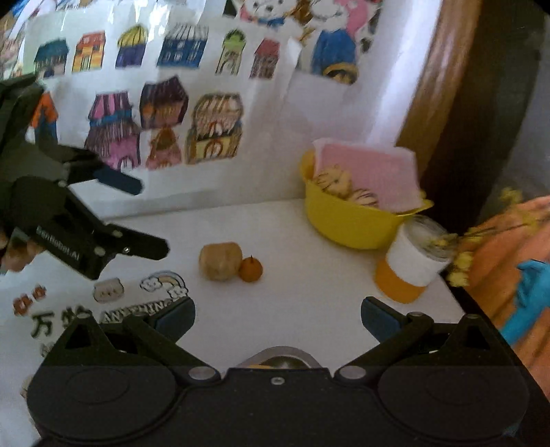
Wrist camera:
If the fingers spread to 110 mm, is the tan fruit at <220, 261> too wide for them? no
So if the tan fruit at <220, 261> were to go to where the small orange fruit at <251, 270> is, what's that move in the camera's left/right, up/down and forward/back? right by 30 mm, down by 13 mm, forward by 26 mm
